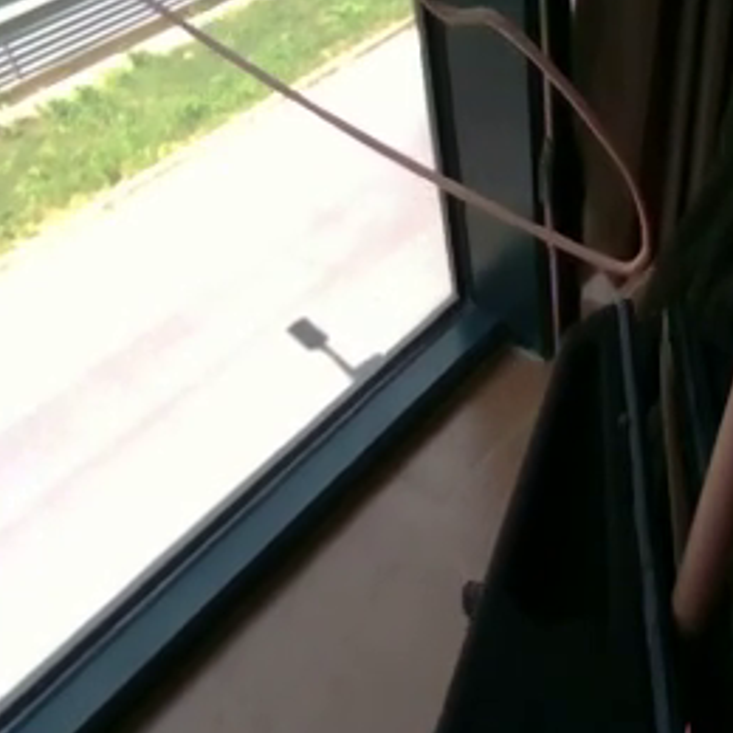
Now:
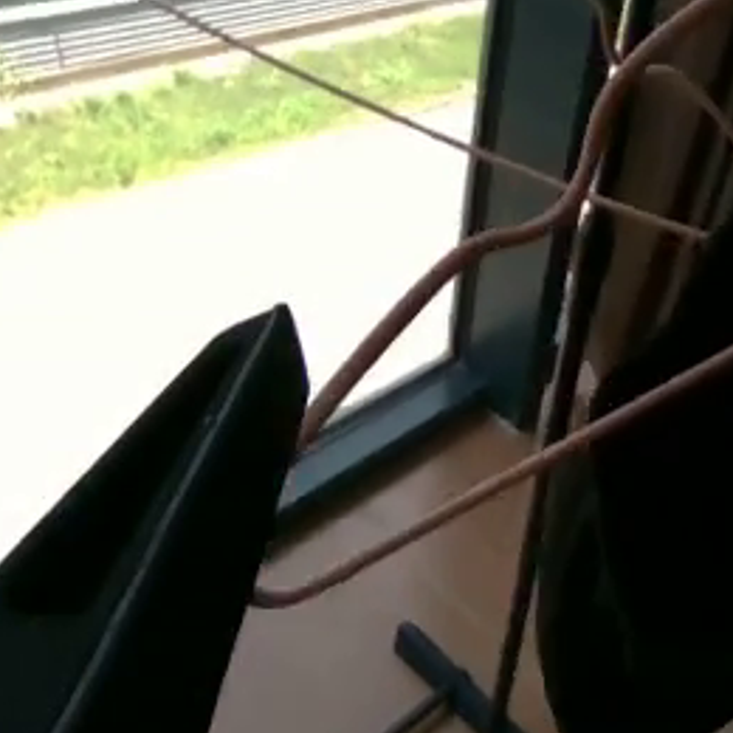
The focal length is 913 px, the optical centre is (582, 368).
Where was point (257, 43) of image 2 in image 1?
[208, 5]
